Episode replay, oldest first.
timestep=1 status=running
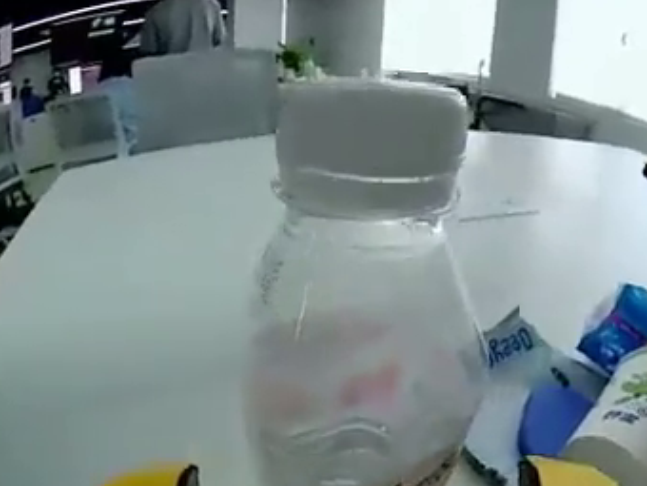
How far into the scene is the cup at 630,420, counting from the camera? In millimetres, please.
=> 119 mm
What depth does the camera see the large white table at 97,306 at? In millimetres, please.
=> 309 mm
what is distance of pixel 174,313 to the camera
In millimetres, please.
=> 302 mm
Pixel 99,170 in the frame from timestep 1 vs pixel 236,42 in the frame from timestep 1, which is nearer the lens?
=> Pixel 99,170 in the frame from timestep 1
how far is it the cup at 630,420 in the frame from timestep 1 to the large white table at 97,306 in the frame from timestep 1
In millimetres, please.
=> 377 mm
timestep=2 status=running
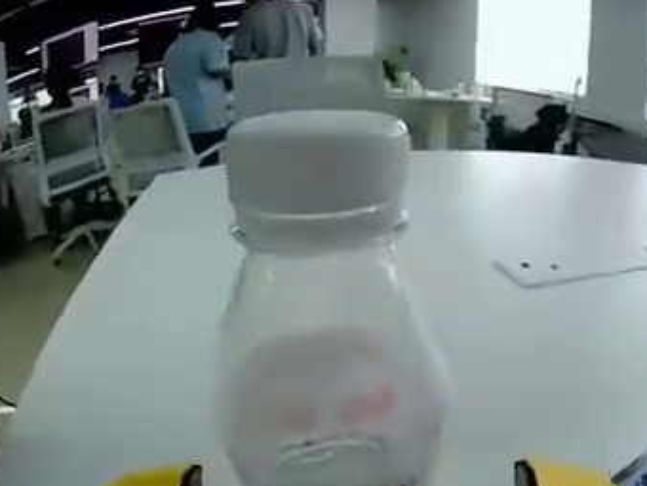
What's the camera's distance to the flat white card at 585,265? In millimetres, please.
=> 386 mm
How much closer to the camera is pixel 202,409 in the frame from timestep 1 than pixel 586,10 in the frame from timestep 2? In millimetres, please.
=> 2169 mm
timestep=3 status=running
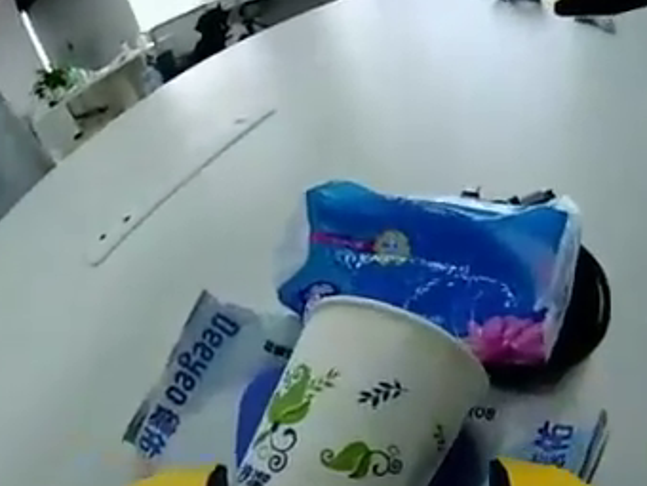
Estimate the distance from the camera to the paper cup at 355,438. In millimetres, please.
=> 100 mm
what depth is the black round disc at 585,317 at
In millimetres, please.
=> 173 mm
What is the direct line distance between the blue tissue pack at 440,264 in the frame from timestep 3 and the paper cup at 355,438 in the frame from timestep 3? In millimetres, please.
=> 105 mm
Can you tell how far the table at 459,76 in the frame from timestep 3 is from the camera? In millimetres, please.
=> 449 mm
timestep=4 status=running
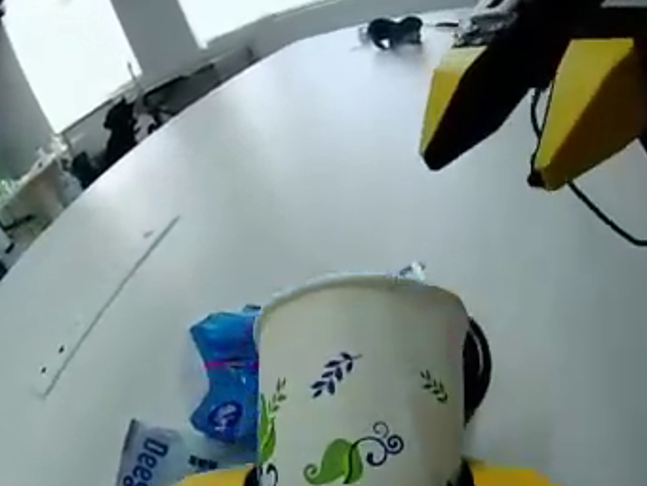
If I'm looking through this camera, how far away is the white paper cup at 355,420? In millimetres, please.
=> 84 mm
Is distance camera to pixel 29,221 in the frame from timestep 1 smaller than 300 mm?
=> No
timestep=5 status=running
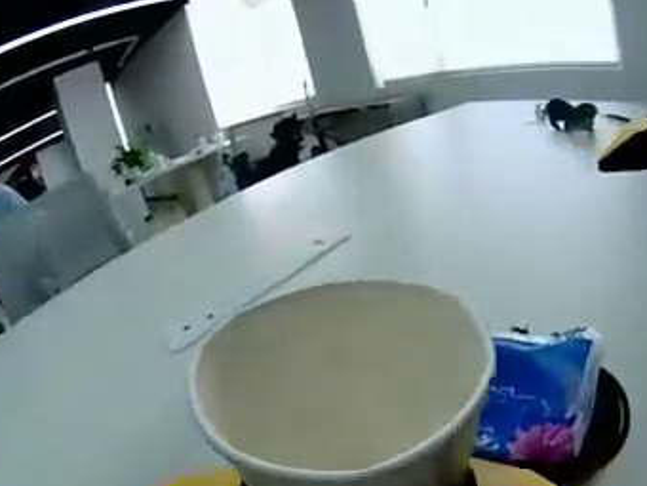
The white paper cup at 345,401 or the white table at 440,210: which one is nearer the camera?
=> The white paper cup
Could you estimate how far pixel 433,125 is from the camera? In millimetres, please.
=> 1388 mm
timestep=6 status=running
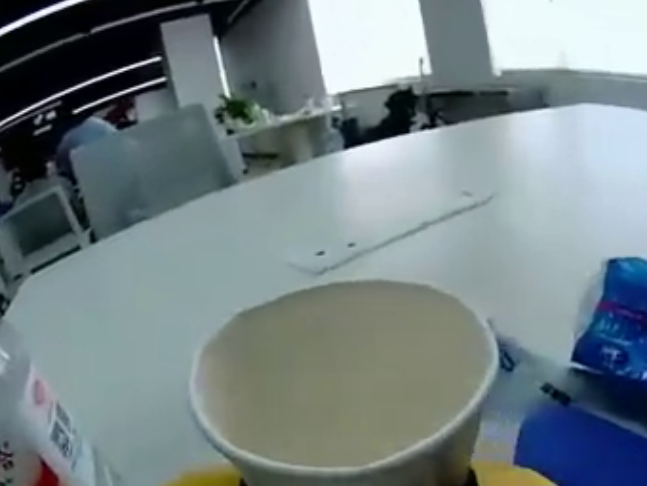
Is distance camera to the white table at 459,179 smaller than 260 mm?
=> No
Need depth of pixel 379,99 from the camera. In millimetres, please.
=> 2757 mm
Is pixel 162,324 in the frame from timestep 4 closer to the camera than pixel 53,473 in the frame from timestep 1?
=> No
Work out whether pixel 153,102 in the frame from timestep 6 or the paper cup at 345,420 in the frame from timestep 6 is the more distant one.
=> Pixel 153,102 in the frame from timestep 6
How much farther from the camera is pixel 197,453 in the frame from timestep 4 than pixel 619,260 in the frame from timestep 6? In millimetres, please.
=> 30 mm
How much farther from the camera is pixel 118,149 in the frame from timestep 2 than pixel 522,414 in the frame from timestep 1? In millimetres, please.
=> 1935 mm
